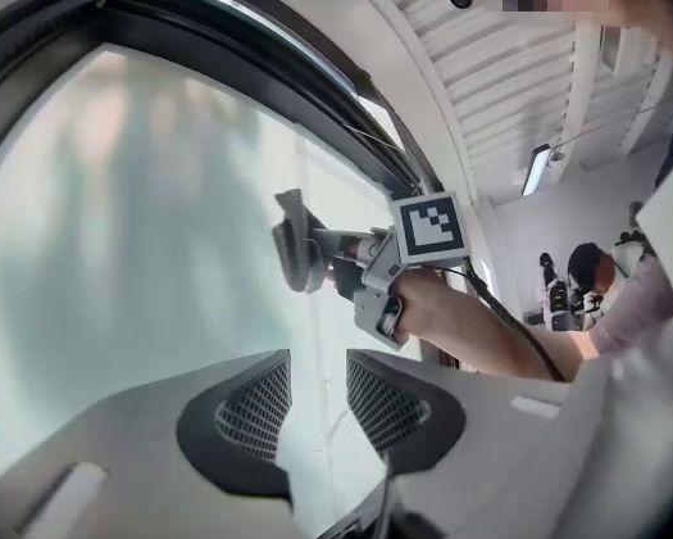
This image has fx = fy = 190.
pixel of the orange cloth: Not visible.
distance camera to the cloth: 23.7 cm.
